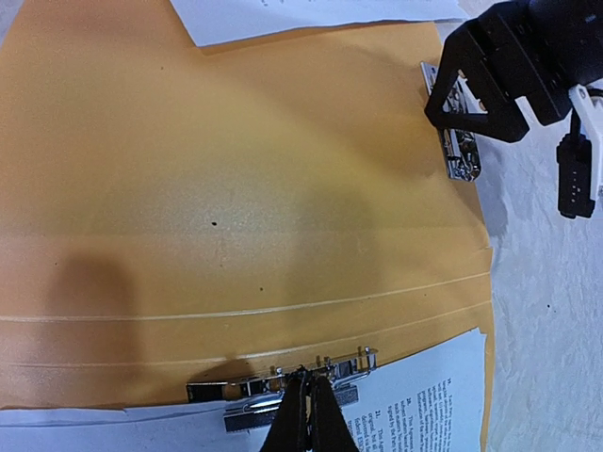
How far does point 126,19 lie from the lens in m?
0.138

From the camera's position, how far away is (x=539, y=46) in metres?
0.114

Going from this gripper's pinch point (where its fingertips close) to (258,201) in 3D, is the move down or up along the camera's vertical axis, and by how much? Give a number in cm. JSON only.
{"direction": "up", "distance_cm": 6.4}

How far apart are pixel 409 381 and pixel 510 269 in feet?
0.430

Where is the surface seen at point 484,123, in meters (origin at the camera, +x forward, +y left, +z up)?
(0.157, -0.103, 0.058)

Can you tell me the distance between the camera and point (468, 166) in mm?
209

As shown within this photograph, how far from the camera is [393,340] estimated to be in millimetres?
165

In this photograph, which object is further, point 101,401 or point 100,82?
point 100,82

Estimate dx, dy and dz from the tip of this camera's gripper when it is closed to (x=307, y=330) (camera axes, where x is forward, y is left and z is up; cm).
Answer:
(5.5, -0.1, 0.3)

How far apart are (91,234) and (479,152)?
0.868 feet

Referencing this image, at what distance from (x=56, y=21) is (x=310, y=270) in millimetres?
205

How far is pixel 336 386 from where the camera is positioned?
0.145m

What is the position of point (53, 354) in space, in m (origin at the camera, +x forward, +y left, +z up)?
(0.102, 0.108, -0.056)

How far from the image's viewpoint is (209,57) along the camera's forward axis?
0.154m

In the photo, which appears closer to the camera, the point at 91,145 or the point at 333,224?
the point at 91,145

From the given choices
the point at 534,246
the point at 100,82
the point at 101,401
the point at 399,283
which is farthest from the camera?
the point at 534,246

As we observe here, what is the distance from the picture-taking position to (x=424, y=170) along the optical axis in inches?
7.71

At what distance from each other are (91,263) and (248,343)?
0.078 meters

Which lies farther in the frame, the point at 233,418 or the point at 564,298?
the point at 564,298

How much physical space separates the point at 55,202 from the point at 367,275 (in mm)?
158

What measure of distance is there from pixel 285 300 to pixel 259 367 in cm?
3.4

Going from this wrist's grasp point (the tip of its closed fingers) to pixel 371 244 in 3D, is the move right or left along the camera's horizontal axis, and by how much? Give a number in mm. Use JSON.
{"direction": "right", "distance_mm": 36}

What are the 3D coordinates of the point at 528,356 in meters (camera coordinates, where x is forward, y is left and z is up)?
(0.217, -0.196, -0.115)

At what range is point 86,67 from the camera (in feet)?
0.415

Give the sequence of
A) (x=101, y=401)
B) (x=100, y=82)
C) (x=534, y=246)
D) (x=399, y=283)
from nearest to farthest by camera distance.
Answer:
1. (x=101, y=401)
2. (x=100, y=82)
3. (x=399, y=283)
4. (x=534, y=246)

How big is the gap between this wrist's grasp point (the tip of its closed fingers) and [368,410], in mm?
80

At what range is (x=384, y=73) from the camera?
20.1cm
